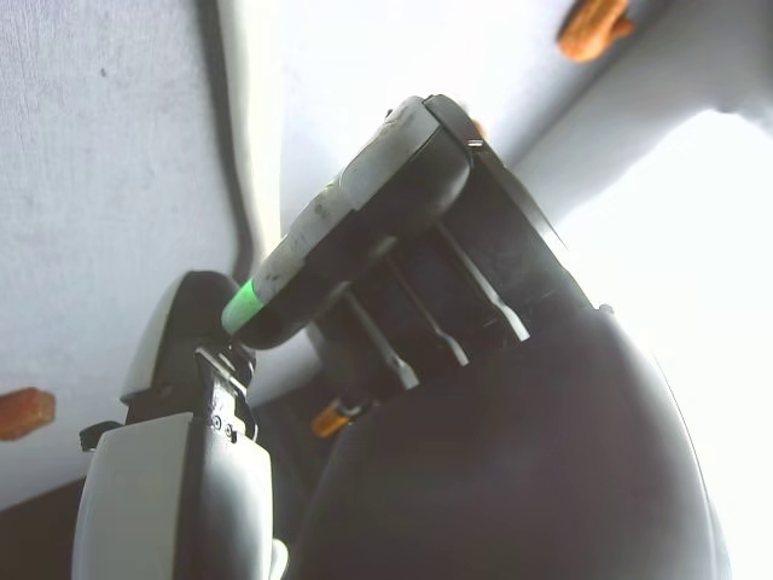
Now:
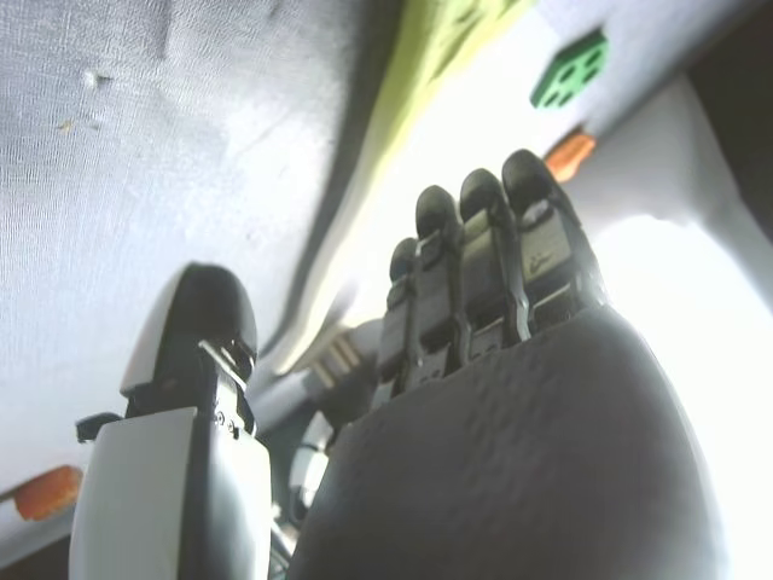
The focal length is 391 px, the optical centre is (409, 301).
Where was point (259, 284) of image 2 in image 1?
[168, 167]
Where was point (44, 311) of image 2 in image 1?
out of view
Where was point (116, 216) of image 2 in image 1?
out of view
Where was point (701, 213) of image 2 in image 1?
out of view
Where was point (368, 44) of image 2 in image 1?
out of view
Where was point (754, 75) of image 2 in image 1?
out of view
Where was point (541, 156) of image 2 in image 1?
[557, 25]
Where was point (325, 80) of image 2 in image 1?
out of view
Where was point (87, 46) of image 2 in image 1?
out of view
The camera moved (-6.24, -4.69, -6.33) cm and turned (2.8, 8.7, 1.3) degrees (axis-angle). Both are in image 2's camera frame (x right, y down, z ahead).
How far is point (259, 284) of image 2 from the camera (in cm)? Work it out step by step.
Same point in image 1: (168, 167)
Lens distortion: small
Corrected for the turn = (168, 167) rotated by (-2.8, -8.7, -1.3) degrees = (79, 181)
Parallax in x = 79 - 259 = -180 px
Pixels from centre = 79 - 409 = -330 px
Depth = (focal length · move right - pixels from centre · move ahead) / parallax = (391 · (-6.24) - (-330) · (-6.33)) / (-180) = (-2439.84 - 2088.9) / (-180) = -4528.74 / (-180) = 25.2 cm
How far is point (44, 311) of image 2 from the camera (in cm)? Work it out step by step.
Same point in image 1: out of view, so can't triangulate
Depth ≈ 15.8 cm
